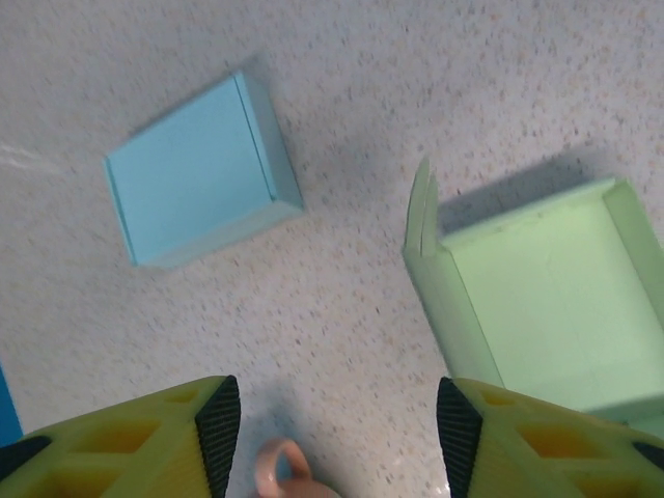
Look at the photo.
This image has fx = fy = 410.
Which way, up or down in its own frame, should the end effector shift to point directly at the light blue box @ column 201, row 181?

Move down.

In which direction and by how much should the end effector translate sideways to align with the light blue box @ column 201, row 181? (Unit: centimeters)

Roughly 10.6 centimeters to the left.

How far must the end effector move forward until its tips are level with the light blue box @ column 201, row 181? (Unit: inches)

Roughly 9.1 inches.

